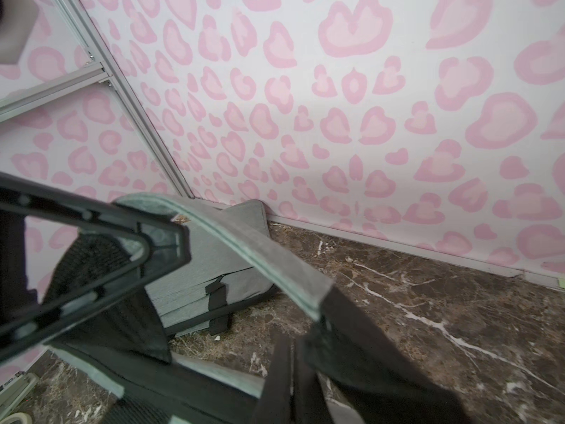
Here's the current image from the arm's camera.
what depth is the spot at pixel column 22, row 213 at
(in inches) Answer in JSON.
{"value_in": 2.9}
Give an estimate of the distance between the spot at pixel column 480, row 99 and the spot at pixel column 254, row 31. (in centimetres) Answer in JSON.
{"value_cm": 35.1}
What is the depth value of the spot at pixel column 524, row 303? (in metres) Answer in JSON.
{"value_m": 0.368}
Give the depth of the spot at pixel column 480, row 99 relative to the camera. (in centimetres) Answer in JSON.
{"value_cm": 30.5}
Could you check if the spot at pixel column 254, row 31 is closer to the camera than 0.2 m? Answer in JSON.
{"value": false}
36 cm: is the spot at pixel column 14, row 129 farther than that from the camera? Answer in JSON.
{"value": true}
